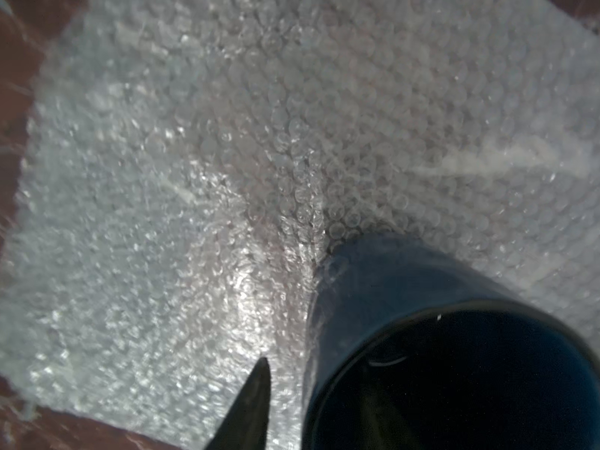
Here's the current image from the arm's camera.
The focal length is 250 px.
Q1. How far off is point x=522, y=257 from whoever took this picture?
(1) 261 mm (2) 148 mm (3) 461 mm
A1. 2

Q2. How far does the camera sit from point x=19, y=255?
(1) 93 mm (2) 249 mm (3) 152 mm
A2. 3

Q3. Tell me: point x=501, y=47 or point x=533, y=245, which is nearer the camera?
(1) point x=533, y=245 (2) point x=501, y=47
A3. 2

